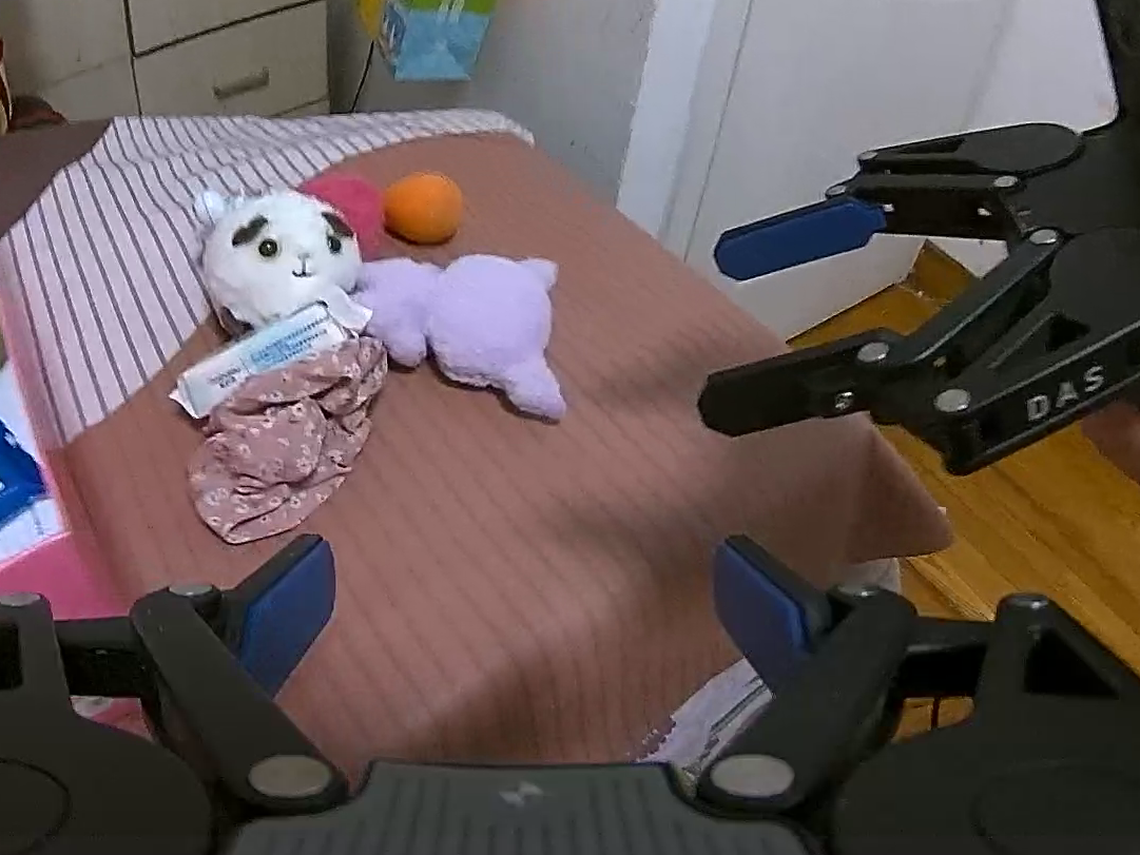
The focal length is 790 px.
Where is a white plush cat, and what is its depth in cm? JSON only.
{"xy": [282, 249], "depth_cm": 34.4}
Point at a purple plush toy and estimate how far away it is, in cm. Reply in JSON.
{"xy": [481, 316], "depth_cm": 36.7}
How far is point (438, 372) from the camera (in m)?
0.383
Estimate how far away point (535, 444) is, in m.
0.358
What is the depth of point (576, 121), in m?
0.869
